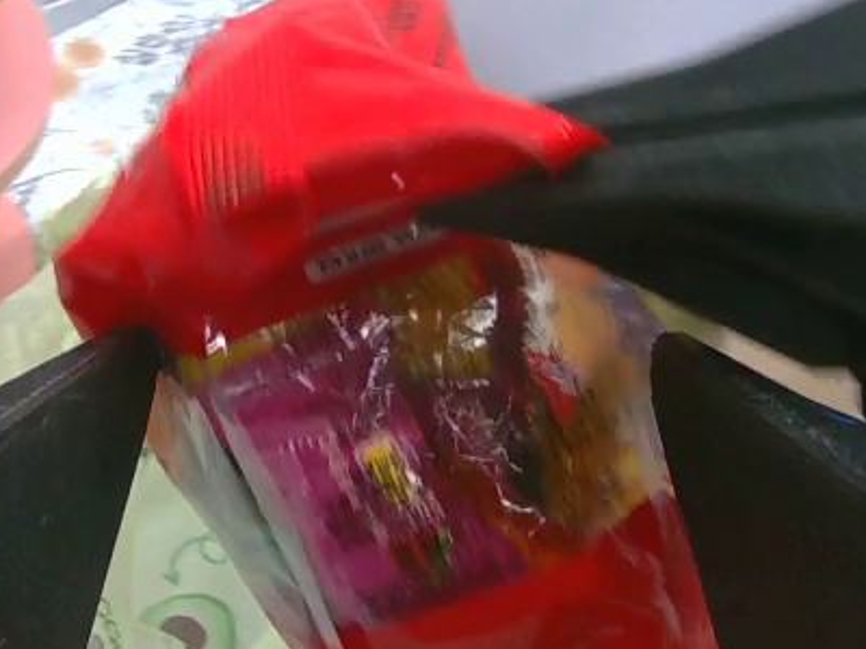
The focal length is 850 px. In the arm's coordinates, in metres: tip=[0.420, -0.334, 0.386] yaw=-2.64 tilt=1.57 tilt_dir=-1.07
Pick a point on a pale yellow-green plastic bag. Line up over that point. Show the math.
Pale yellow-green plastic bag: pixel (187, 634)
Going straight down, the gripper lands at: (399, 350)
Offset right in the image ≈ 0.023 m, after correcting for the viewing angle (in raw pixels, the point is left of the landing spot)
Offset up in the image ≈ 0.041 m, after correcting for the viewing angle (in raw pixels, the point is below the landing spot)
Image right, in the arm's axes = (cos(yaw), sin(yaw)) = (cos(-2.64), sin(-2.64)) = (-0.877, -0.481)
Image up, in the arm's axes = (-sin(yaw), cos(yaw)) = (0.481, -0.877)
Move = offset right × image right + offset up × image up = 0.023 × (-0.877, -0.481) + 0.041 × (0.481, -0.877) = (0.000, -0.047) m
Target = tip + move = (0.420, -0.334) + (0.000, -0.047) = (0.420, -0.381) m
Distance to move = √(0.000² + (-0.047)²) = 0.047 m
Already lined up (within 0.02 m)? 0.047 ≥ 0.02, so no
